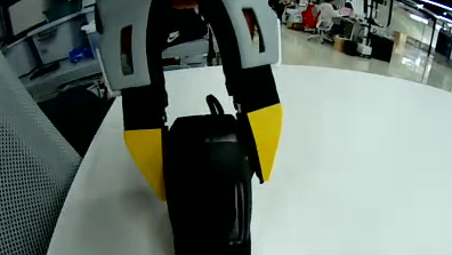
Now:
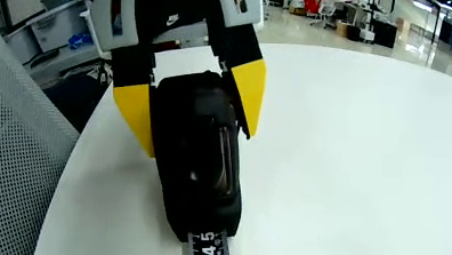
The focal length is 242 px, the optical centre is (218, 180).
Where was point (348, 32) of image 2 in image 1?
[346, 47]
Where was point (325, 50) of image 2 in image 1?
[328, 71]
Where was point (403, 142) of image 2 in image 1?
[405, 166]
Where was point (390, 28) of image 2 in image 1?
[387, 41]
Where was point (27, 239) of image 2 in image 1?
out of view
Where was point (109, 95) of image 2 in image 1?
[111, 116]
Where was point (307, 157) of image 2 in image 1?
[313, 186]
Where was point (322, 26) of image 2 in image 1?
[320, 41]
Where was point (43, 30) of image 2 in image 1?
[44, 42]
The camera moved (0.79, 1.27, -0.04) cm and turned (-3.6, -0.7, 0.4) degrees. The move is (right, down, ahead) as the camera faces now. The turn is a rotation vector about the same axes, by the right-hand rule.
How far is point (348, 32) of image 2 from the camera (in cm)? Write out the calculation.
In image 1: (346, 47)
Lens distortion: too large to triangulate
Depth by eye ≈ 331.2 cm
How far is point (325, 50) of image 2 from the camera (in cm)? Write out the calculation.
In image 1: (328, 71)
Lens distortion: too large to triangulate
Depth by eye ≈ 44.2 cm
